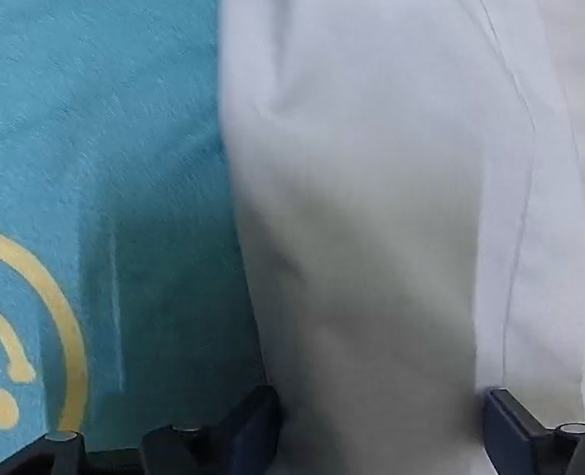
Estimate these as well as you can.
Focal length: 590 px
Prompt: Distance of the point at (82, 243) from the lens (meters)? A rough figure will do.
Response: 0.16 meters.

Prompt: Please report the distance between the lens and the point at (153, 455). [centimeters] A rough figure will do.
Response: 9 centimeters.

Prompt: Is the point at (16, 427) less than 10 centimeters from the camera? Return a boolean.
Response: False

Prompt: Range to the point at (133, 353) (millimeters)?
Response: 163 millimeters.

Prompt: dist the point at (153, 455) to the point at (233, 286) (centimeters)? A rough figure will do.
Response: 8 centimeters.

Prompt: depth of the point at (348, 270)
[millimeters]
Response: 135 millimeters.

